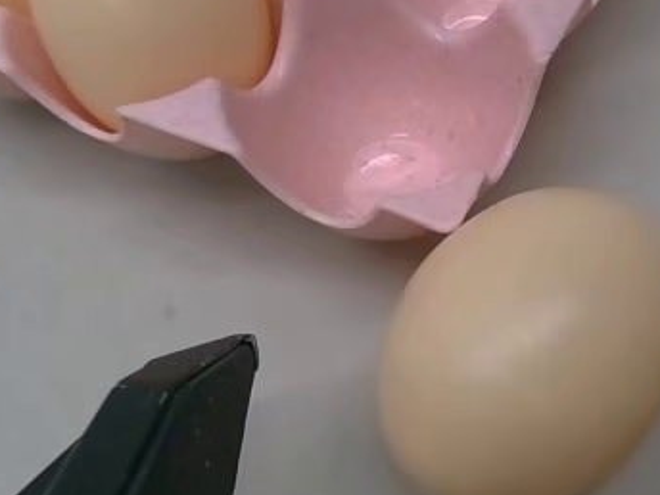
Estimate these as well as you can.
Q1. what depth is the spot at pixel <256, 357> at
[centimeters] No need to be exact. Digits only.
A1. 10

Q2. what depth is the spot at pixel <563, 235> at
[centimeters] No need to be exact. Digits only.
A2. 9

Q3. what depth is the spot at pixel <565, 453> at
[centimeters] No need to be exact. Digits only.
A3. 8

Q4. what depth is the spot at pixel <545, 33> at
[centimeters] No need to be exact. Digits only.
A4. 12

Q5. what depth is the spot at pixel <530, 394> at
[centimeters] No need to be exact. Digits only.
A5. 8

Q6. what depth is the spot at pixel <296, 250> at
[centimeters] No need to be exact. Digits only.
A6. 14

